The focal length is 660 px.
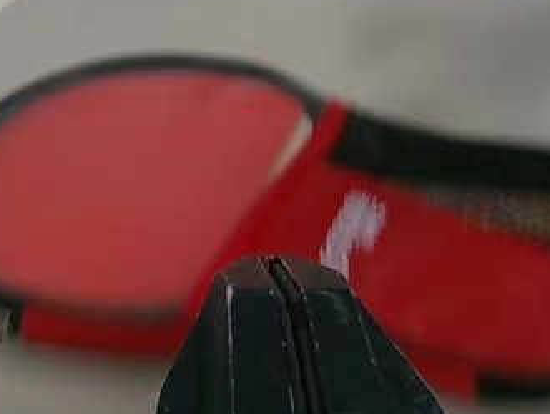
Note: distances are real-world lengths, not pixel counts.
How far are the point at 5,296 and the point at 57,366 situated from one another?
3.6 centimetres

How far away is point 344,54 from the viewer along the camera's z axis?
0.360 m

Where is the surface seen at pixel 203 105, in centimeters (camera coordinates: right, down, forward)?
(-3.6, -5.0, 32.5)

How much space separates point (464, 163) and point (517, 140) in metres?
0.046

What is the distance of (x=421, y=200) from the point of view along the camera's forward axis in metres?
0.237

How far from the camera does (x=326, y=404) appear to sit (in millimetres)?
63

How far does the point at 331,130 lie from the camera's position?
272mm

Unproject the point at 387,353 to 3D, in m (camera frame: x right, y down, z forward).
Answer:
(0.012, 0.016, 0.070)

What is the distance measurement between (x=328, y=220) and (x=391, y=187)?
0.029 metres

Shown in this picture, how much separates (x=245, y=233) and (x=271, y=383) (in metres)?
0.167

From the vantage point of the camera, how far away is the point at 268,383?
65 millimetres

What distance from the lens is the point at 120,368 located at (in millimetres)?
204

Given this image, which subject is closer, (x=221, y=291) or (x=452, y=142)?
(x=221, y=291)

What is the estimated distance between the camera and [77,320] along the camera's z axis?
0.212m

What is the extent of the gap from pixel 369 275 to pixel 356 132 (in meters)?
0.081

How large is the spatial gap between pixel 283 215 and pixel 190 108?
113mm

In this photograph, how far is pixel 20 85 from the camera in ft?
1.222

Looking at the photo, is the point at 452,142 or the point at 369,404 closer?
the point at 369,404

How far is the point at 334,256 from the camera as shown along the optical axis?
0.215 meters

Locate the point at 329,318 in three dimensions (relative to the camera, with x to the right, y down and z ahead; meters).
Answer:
(0.006, 0.012, 0.074)
